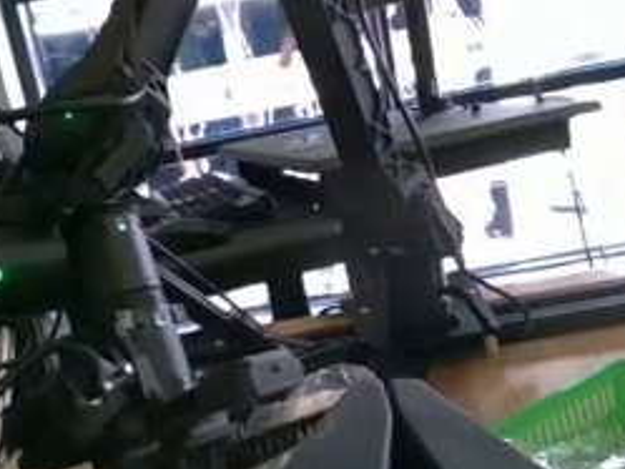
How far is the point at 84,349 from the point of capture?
0.416 m

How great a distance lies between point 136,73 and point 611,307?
0.464 m

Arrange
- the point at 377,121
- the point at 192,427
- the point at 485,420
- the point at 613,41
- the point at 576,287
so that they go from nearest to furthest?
the point at 192,427
the point at 485,420
the point at 377,121
the point at 576,287
the point at 613,41

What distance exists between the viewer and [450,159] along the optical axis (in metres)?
1.128

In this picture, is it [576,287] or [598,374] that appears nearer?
[598,374]

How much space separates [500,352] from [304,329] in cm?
21.3

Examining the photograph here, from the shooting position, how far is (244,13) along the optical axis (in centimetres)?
341.5

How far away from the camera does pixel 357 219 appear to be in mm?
706

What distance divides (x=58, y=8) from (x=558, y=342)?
10.732ft

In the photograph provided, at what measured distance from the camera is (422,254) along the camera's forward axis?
0.714 m

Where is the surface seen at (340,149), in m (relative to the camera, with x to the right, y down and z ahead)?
(0.023, -0.070, 0.676)

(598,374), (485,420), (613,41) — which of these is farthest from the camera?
(613,41)

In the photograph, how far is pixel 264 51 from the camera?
343.5cm

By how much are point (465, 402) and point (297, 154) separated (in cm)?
65.2

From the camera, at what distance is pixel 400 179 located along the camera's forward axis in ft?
2.228

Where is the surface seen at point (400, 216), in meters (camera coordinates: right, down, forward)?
(0.074, -0.014, 0.684)

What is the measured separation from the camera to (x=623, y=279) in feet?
2.526

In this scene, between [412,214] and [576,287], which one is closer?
[412,214]

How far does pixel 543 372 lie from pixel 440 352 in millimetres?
97

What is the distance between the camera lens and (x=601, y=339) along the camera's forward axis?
68.6 cm

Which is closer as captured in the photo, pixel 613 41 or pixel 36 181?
pixel 36 181

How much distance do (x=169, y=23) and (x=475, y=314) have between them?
1.258ft

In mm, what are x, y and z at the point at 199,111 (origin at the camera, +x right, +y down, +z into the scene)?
(-480, -522, 3514)
